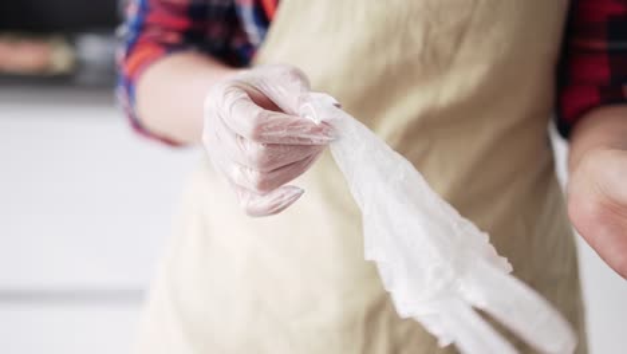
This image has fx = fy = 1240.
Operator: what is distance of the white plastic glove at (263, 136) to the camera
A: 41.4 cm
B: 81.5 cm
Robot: B: 81.5 cm
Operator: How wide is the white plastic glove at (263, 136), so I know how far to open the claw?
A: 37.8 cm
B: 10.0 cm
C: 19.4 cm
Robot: B: 10.0 cm
